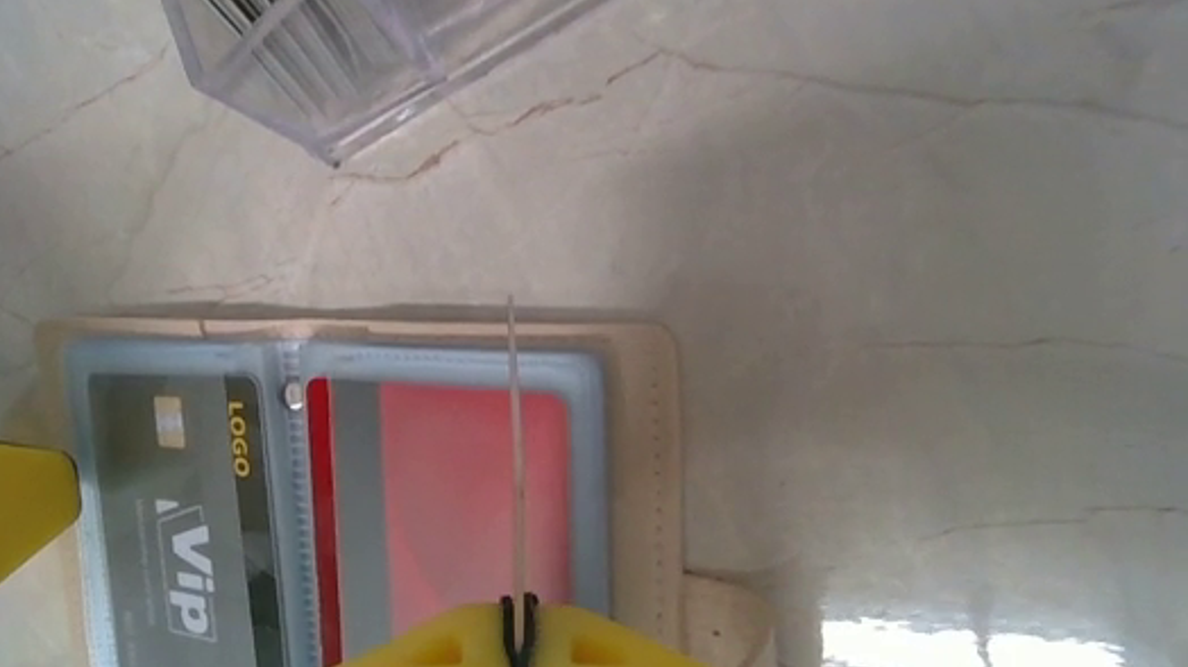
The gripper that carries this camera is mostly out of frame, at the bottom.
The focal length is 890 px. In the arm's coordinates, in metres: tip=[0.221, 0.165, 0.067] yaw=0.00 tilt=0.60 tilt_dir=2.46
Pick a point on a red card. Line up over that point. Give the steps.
Red card: pixel (452, 479)
Spot straight below the gripper: (689, 503)
Offset right in the picture ≈ -0.041 m
Offset up in the picture ≈ 0.001 m
Picture right, in the arm's axes = (cos(yaw), sin(yaw)) = (cos(0.00), sin(0.00)) = (1.000, 0.000)
Picture up, in the arm's axes = (-sin(yaw), cos(yaw)) = (0.000, 1.000)
Move = offset right × picture right + offset up × picture up = -0.041 × (1.000, 0.000) + 0.001 × (0.000, 1.000) = (-0.041, 0.001) m
New position = tip + move = (0.221, 0.165) + (-0.041, 0.001) = (0.180, 0.166) m
Length of the move = √((-0.041)² + 0.001²) = 0.041 m
Lined up before the move (within 0.02 m)? 0.041 ≥ 0.02, so no
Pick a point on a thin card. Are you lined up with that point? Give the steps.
Thin card: pixel (513, 457)
Spot straight below the gripper: (689, 503)
Offset right in the picture ≈ -0.028 m
Offset up in the picture ≈ 0.006 m
Picture right, in the arm's axes = (cos(yaw), sin(yaw)) = (cos(0.00), sin(0.00)) = (1.000, 0.000)
Picture up, in the arm's axes = (-sin(yaw), cos(yaw)) = (0.000, 1.000)
Move = offset right × picture right + offset up × picture up = -0.028 × (1.000, 0.000) + 0.006 × (0.000, 1.000) = (-0.028, 0.006) m
New position = tip + move = (0.221, 0.165) + (-0.028, 0.006) = (0.193, 0.171) m
Length of the move = √((-0.028)² + 0.006²) = 0.029 m
Lined up (within 0.02 m)? 0.029 ≥ 0.02, so no
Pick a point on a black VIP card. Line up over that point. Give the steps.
Black VIP card: pixel (180, 547)
Spot straight below the gripper: (689, 503)
Offset right in the picture ≈ -0.110 m
Offset up in the picture ≈ -0.022 m
Picture right, in the arm's axes = (cos(yaw), sin(yaw)) = (cos(0.00), sin(0.00)) = (1.000, 0.000)
Picture up, in the arm's axes = (-sin(yaw), cos(yaw)) = (0.000, 1.000)
Move = offset right × picture right + offset up × picture up = -0.110 × (1.000, 0.000) + (-0.022) × (0.000, 1.000) = (-0.110, -0.022) m
New position = tip + move = (0.221, 0.165) + (-0.110, -0.022) = (0.111, 0.143) m
Length of the move = √((-0.110)² + (-0.022)²) = 0.112 m
Lined up before the move (within 0.02 m)? 0.112 ≥ 0.02, so no
